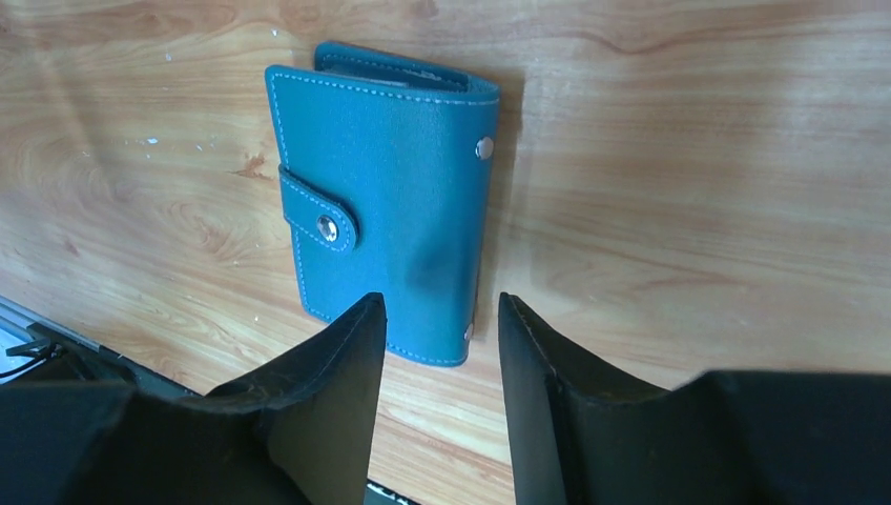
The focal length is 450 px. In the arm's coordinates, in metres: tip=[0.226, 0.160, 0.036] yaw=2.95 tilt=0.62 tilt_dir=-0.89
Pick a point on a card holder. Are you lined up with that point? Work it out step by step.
Card holder: pixel (385, 118)
Where the gripper would land, going straight down: (433, 294)
Offset right in the image ~ -0.012 m
Offset up in the image ~ 0.059 m
Image right, in the arm's axes = (cos(yaw), sin(yaw)) = (cos(2.95), sin(2.95)) = (-0.982, 0.190)
Image up, in the arm's axes = (-sin(yaw), cos(yaw)) = (-0.190, -0.982)
Move = offset right * image right + offset up * image up = -0.012 * (-0.982, 0.190) + 0.059 * (-0.190, -0.982) = (0.001, -0.060) m
New position = tip + move = (0.226, 0.160) + (0.001, -0.060) = (0.227, 0.100) m
Distance to move = sqrt(0.001**2 + (-0.060)**2) = 0.060 m
Lined up (within 0.02 m)? 0.060 >= 0.02, so no
